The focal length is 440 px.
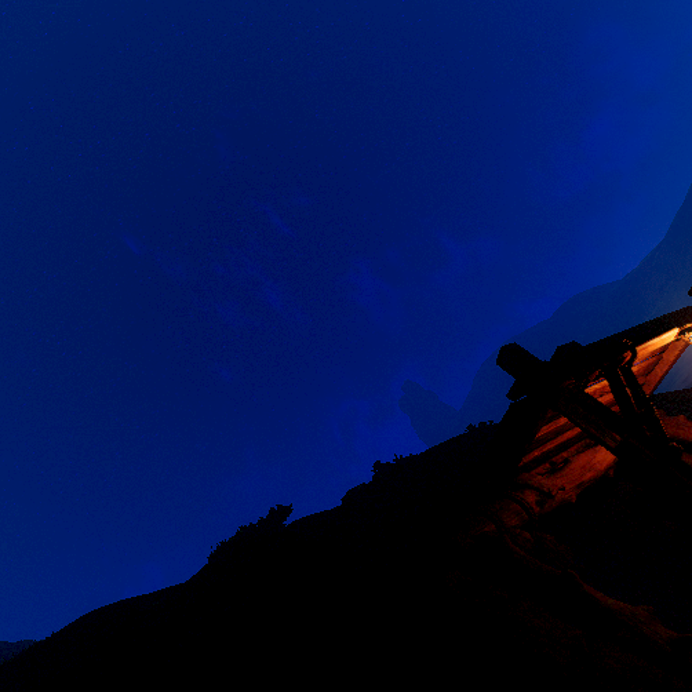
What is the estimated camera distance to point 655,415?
14.0 feet

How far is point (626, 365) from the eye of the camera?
16.2ft

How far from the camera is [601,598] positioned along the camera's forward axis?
4220 millimetres

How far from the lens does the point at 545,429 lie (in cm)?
589

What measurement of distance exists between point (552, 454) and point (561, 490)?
685 mm

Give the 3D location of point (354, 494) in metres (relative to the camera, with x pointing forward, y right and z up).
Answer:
(10.36, 0.18, -3.51)

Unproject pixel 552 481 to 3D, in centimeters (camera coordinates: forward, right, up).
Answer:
(603, 273, -182)

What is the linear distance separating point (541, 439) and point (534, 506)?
0.87 metres

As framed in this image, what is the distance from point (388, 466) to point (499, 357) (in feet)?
27.5

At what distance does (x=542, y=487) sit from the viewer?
5926 mm

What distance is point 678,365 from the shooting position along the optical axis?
6116cm

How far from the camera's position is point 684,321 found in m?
5.72

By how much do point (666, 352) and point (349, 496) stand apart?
678cm

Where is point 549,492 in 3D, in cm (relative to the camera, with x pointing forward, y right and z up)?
(580, 259, -189)

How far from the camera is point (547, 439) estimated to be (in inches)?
239

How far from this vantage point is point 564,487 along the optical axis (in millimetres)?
5970
